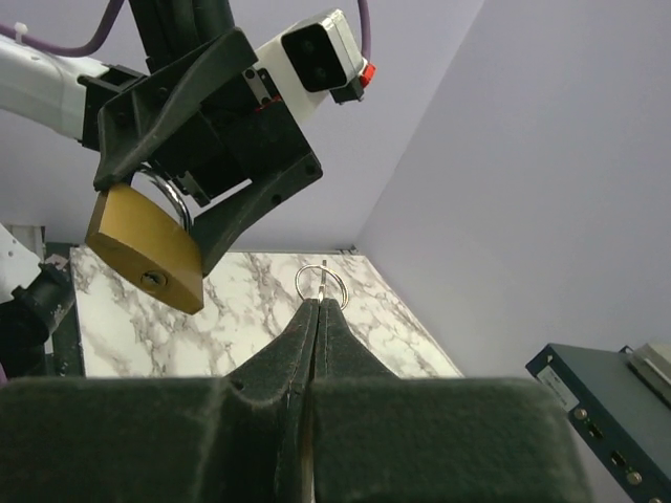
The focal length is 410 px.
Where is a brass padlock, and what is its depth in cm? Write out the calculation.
Position in the image: (136, 238)
Opposite edges: (96, 205), (203, 291)
Apparent size = √((203 - 96)² + (291 - 205)²) = 137 px
Actual size ≈ 6.5 cm
Depth = focal length · actual size / apparent size = 410 · 6.5 / 137 = 19.5 cm
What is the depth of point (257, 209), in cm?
27.0
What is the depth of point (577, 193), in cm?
73.8
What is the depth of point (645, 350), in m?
0.549
